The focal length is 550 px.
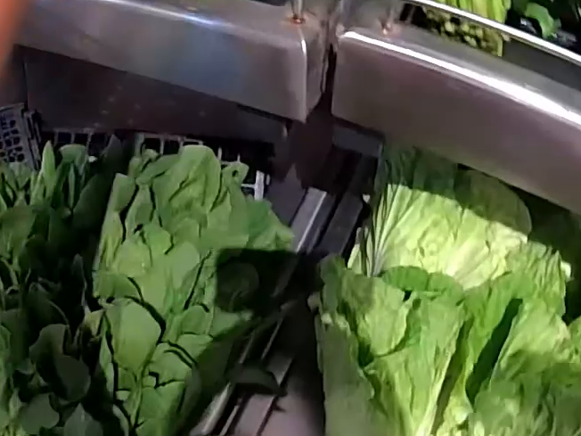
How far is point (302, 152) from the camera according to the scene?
2.469ft

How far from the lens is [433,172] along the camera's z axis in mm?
512

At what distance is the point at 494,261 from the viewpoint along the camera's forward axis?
0.517m

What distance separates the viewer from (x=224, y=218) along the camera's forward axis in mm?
593

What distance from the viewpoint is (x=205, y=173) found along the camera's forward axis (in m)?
0.585

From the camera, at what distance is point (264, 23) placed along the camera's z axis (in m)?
0.346

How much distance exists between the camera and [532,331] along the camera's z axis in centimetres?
45.4

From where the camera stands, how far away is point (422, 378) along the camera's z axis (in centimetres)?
44.1
